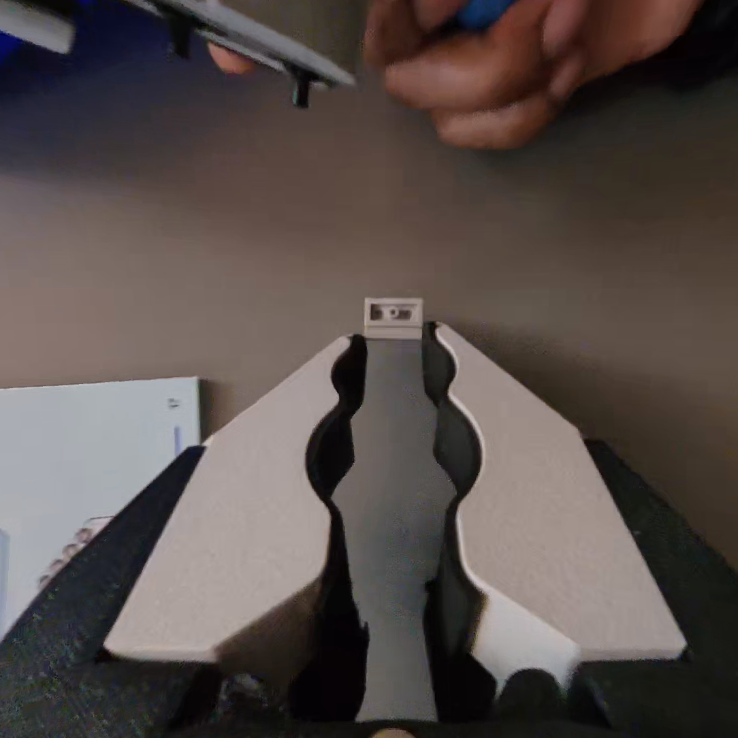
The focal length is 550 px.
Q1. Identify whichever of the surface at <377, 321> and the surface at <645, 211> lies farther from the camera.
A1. surface at <645, 211>

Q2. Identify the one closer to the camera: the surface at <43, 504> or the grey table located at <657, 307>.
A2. surface at <43, 504>

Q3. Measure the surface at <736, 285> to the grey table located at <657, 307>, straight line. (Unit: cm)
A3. 3.5

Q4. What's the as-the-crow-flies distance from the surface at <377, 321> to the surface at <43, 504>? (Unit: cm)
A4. 9.7

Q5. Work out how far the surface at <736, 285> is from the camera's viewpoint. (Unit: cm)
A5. 19.1

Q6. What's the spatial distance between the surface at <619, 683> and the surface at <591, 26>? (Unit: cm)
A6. 16.9

